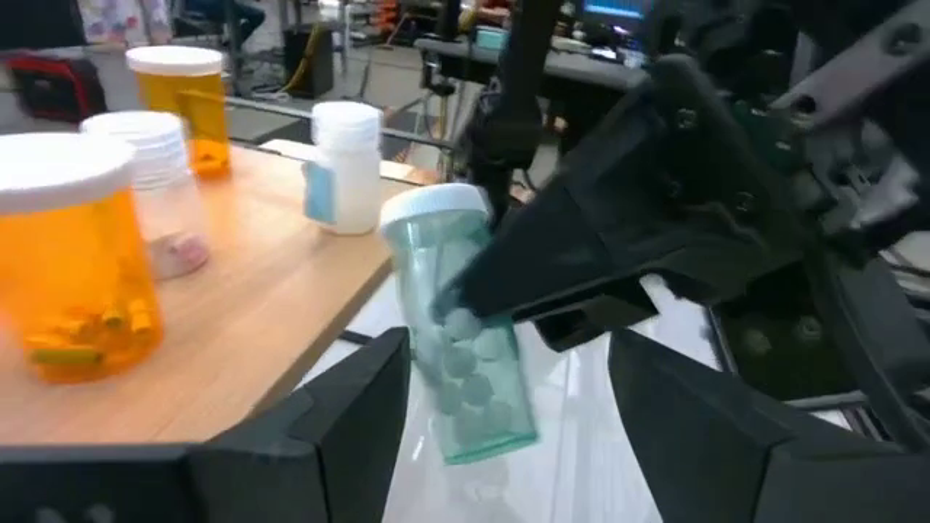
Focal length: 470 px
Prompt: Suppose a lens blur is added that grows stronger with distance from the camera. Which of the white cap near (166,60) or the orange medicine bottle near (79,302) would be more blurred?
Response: The white cap

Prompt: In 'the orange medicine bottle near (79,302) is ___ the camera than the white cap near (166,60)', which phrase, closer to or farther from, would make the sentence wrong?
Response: Farther from

